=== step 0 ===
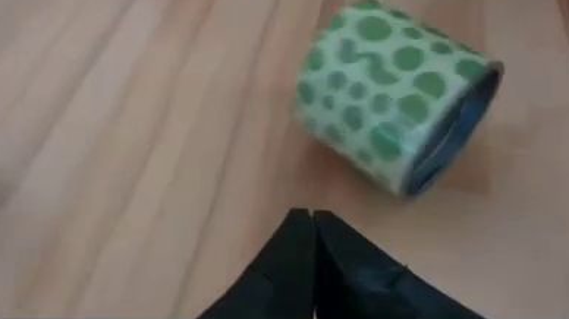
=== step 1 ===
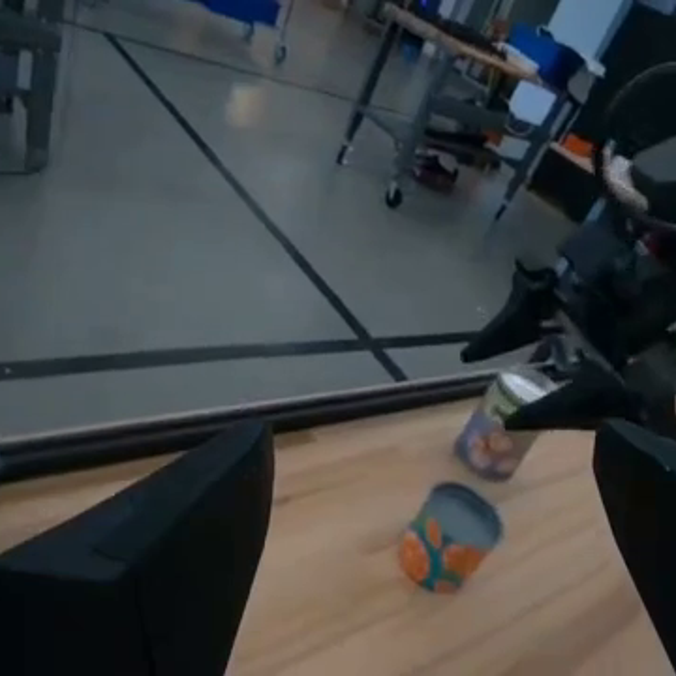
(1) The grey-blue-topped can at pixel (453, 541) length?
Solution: 8.4 centimeters
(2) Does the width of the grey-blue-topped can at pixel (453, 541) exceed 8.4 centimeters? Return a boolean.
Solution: false
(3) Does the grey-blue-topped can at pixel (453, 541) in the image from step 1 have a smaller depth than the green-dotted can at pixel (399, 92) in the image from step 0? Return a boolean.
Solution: false
